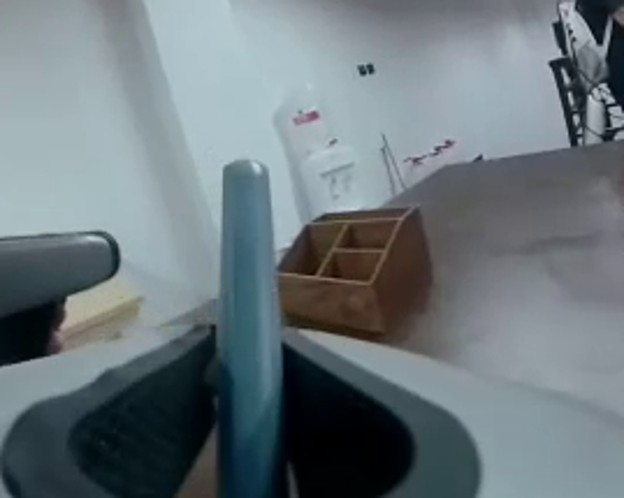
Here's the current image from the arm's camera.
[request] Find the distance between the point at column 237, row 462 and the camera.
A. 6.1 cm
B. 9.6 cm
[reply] B
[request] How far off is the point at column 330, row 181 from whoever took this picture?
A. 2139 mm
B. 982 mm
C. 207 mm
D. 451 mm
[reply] A
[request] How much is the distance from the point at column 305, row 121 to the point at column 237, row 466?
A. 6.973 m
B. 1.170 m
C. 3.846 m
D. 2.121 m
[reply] D
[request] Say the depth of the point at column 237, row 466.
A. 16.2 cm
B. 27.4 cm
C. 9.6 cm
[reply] C
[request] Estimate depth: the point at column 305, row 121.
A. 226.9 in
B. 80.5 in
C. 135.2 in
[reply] B
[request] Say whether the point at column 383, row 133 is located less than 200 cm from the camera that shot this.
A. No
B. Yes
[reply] A
